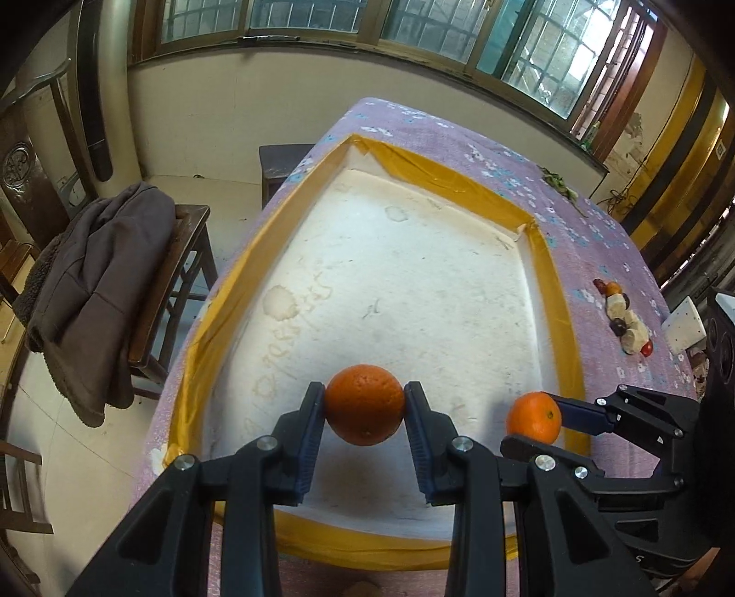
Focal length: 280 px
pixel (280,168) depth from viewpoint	750 mm
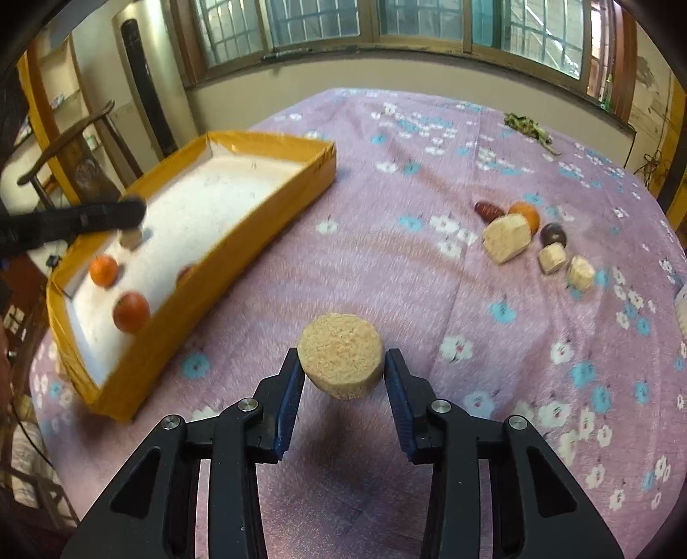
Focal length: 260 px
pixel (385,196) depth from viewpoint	240 mm
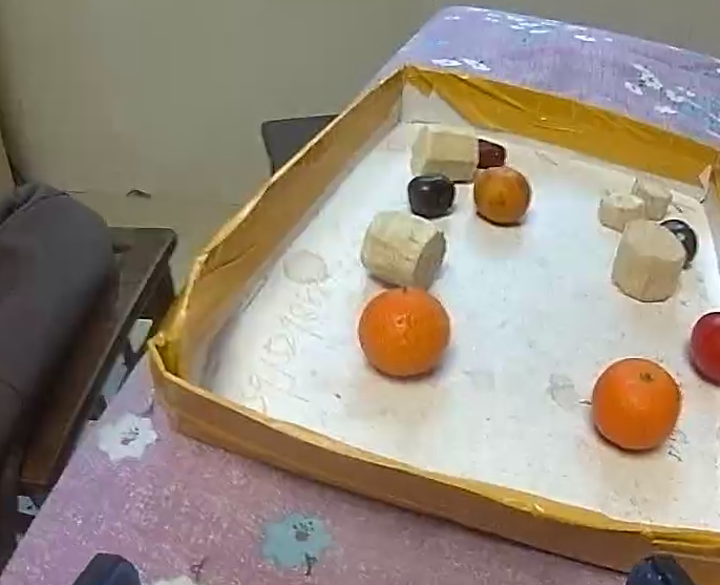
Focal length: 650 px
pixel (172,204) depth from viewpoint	1867 mm
